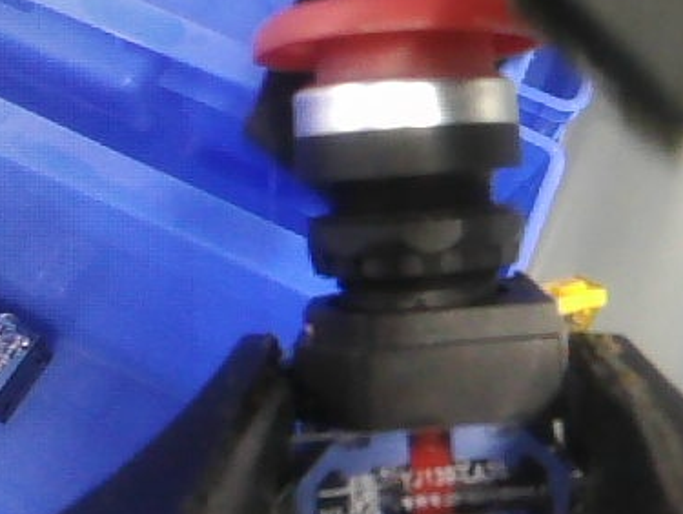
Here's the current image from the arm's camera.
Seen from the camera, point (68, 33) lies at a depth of 11 inches.
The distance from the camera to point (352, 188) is 4 inches.
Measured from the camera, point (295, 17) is 4 inches away.
